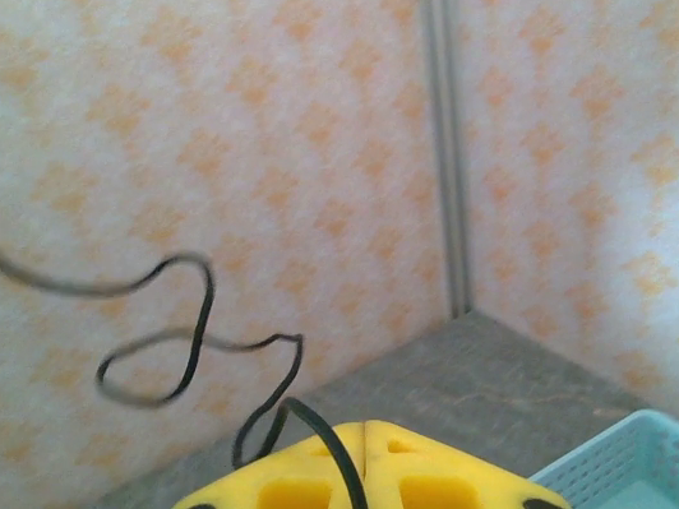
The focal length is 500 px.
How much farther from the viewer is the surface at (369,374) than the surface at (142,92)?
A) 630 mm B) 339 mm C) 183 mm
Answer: C)
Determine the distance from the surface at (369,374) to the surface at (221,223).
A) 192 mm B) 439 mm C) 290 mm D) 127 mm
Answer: C)
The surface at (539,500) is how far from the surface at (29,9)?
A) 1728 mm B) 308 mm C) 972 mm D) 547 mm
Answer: D)
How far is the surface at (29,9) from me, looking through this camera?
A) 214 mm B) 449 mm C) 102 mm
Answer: B)
